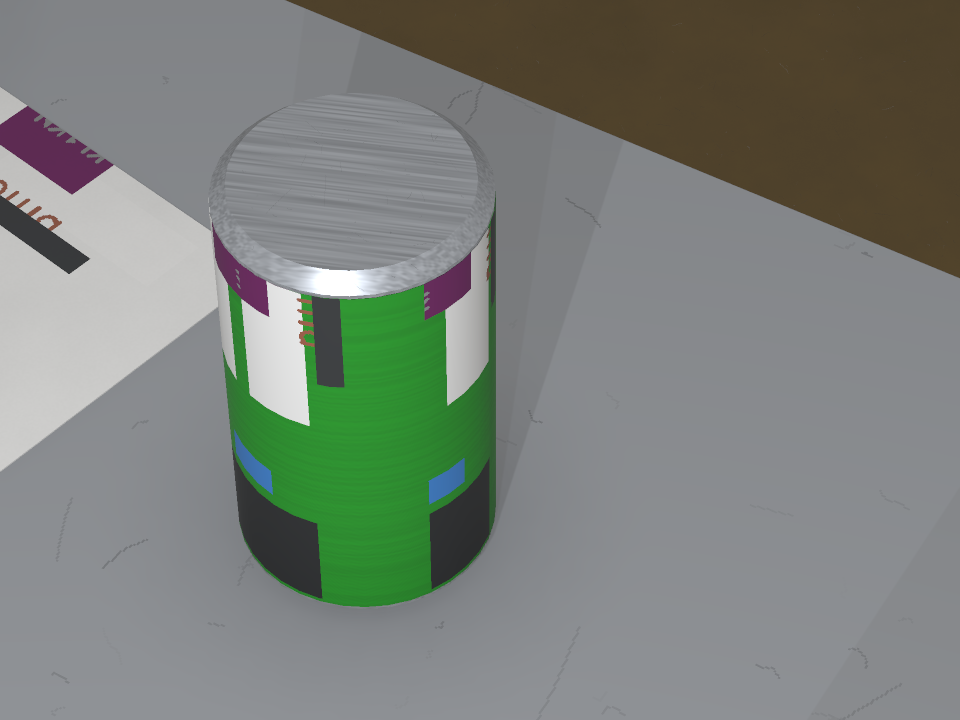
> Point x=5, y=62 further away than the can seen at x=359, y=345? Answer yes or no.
yes
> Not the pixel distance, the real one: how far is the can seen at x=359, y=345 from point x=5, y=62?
25.7cm
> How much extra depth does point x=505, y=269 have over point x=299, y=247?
16.4cm
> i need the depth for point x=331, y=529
75.4cm
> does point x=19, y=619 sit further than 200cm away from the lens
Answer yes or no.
no
